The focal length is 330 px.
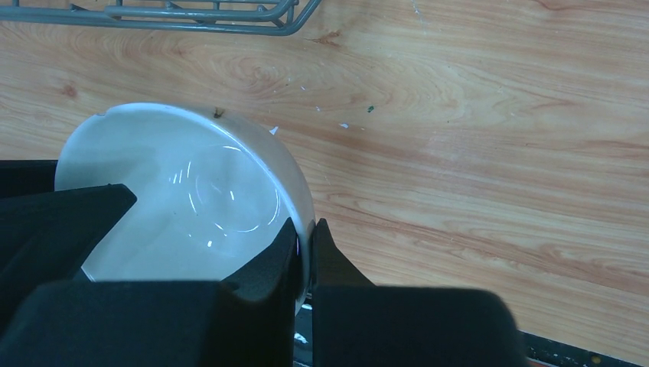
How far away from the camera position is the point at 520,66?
0.24 m

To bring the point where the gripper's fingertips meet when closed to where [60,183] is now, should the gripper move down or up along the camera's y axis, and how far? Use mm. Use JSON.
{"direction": "up", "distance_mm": 19}

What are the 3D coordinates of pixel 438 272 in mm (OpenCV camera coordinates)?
(101, 78, 281)

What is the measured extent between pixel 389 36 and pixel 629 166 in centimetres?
20.0

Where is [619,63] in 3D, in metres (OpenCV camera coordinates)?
(0.208, -0.082, 0.228)

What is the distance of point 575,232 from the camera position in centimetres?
25.4

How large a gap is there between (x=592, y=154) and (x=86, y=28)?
44.5 centimetres

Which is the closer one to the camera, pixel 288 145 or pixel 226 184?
pixel 226 184

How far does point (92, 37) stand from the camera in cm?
30.7

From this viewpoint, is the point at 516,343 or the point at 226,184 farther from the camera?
the point at 226,184

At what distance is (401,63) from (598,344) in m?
0.28

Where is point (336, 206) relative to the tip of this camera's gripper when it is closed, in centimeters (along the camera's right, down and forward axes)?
(1.9, 0.3, 14.0)

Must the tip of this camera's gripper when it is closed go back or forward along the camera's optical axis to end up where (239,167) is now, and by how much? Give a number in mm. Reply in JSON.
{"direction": "forward", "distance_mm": 29}

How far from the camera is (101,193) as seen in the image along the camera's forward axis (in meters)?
0.14

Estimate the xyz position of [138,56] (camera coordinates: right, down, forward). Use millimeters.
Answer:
(-169, -116, 301)

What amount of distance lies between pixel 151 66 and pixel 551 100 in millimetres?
334

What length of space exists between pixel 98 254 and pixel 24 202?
0.05 m

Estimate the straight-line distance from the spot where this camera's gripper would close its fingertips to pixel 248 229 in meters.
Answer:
0.05

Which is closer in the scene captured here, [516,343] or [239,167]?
[516,343]

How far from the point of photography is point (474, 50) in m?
0.24

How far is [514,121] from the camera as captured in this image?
249 mm

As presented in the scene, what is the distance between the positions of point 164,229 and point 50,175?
2.24 inches

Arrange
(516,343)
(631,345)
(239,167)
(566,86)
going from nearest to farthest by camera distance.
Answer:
(516,343) < (239,167) < (566,86) < (631,345)

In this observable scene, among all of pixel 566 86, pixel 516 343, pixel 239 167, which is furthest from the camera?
pixel 566 86

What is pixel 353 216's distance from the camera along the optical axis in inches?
11.33

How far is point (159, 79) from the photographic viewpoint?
30.1 centimetres

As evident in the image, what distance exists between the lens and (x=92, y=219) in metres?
0.14
